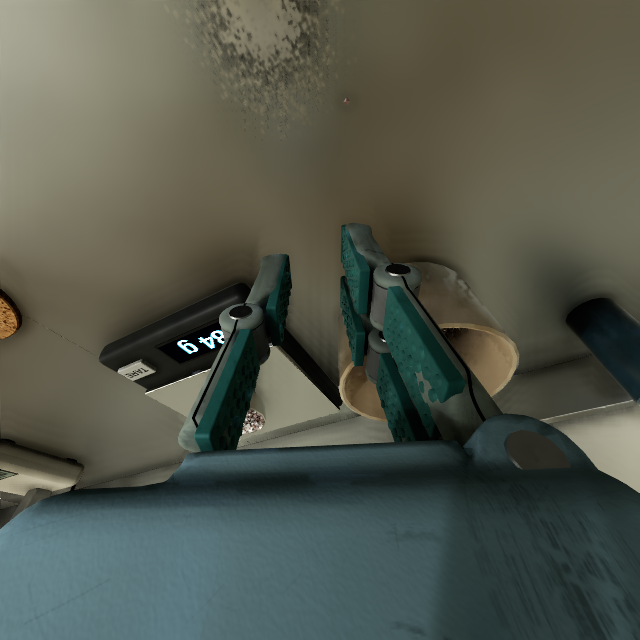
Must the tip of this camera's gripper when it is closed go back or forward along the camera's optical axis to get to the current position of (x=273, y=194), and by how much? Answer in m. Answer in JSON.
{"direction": "forward", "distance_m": 0.063}

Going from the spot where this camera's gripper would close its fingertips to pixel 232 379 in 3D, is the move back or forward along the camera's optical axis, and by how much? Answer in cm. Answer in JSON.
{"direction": "back", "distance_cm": 5.6}

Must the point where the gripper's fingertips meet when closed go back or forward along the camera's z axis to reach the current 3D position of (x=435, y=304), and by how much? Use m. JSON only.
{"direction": "forward", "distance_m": 0.054}

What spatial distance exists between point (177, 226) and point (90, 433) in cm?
40.8

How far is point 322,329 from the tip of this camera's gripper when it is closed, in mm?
160

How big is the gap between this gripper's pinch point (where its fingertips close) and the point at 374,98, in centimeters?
11.5

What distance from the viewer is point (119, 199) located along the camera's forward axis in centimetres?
19.1

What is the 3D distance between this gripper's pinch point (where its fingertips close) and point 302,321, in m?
0.151

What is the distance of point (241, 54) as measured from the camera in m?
0.143

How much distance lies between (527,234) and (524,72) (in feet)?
0.352

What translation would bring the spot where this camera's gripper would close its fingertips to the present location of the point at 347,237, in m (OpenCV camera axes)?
(0.013, -0.019, -0.012)

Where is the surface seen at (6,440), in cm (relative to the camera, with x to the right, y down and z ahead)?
(-47.3, 18.2, 43.3)

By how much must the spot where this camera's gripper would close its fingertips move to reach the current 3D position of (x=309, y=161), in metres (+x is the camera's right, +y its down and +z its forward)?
(-0.005, -0.084, 0.049)

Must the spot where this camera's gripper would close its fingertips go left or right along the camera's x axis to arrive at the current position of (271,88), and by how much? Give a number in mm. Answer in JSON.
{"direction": "left", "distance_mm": 24}

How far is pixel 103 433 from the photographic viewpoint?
433 millimetres

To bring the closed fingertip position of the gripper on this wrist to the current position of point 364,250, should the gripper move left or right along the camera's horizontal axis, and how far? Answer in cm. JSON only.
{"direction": "right", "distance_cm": 1.8}

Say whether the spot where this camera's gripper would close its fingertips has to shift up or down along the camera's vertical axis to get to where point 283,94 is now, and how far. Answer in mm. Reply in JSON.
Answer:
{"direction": "up", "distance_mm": 107}

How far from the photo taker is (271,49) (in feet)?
0.467

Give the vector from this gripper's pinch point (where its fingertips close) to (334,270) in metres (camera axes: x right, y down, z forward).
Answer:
(0.014, -0.026, 0.108)

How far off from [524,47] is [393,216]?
4.00 inches
